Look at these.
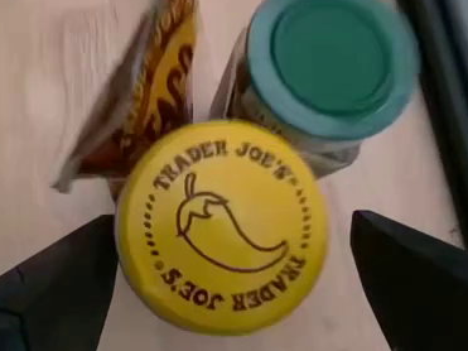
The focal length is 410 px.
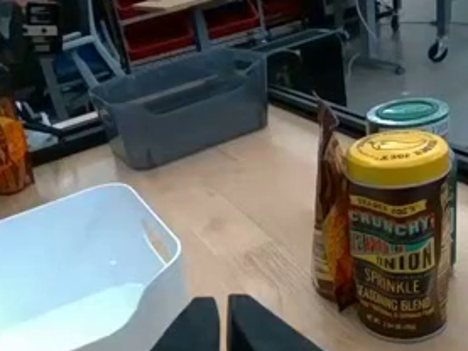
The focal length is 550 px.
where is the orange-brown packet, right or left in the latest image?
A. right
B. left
A. right

